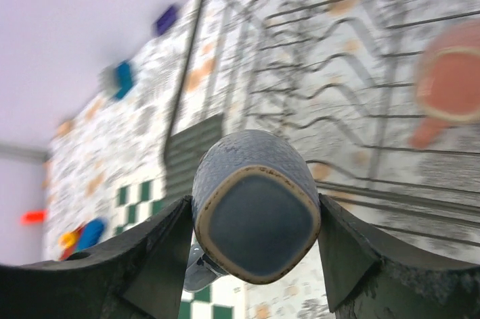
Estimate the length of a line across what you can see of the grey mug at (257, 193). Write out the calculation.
True size: about 7.1 cm
Opposite edges: (250, 282), (262, 130)
Size in pixels = sqrt((262 - 250)^2 + (282 - 130)^2) = 152 px
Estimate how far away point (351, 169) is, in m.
0.302
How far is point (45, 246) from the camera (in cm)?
74.1
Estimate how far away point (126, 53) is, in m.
0.649
